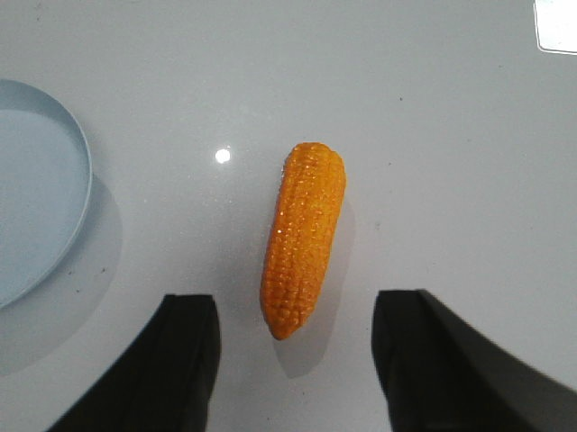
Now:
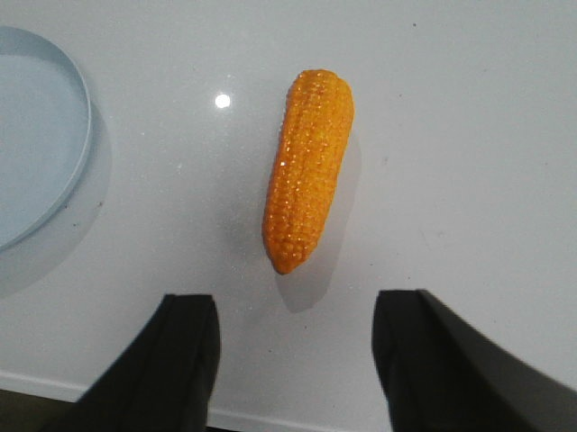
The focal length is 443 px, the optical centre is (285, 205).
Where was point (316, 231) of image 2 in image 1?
[313, 297]
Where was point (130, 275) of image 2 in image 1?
[130, 342]
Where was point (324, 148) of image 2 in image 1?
[318, 216]
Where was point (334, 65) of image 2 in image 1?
[327, 136]
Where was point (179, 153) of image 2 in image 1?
[181, 220]
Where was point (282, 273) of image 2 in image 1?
[279, 338]
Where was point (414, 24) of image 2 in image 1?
[400, 99]
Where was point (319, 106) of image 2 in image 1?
[313, 177]
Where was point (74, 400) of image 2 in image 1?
out of view
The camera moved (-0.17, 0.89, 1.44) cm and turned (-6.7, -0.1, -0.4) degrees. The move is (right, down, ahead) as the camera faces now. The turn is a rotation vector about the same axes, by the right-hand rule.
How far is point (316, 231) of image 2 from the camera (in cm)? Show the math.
Match in image 1: (313, 297)
Lens distortion: small
Corrected for the turn = (313, 297) rotated by (6.7, 0.1, 0.4) degrees = (313, 244)
Shift in y = 244 - 231 = 13 px
Pixels from centre = 244 - 205 = 39 px
Depth = (focal length * move down - pixels from centre * move ahead) / shift = (443 * 0.89 - 39 * 1.44) / 13 = (394.27 - 56.16) / 13 = 338.11 / 13 = 26.0 cm
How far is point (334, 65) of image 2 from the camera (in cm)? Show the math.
Match in image 1: (327, 136)
Lens distortion: small
Corrected for the turn = (327, 136) rotated by (6.7, 0.1, 0.4) degrees = (330, 82)
Shift in y = 82 - 65 = 17 px
Pixels from centre = 82 - 205 = -123 px
Depth = (focal length * move down - pixels from centre * move ahead) / shift = (443 * 0.89 - (-123) * 1.44) / 17 = (394.27 - (-177.12)) / 17 = 571.39 / 17 = 33.6 cm
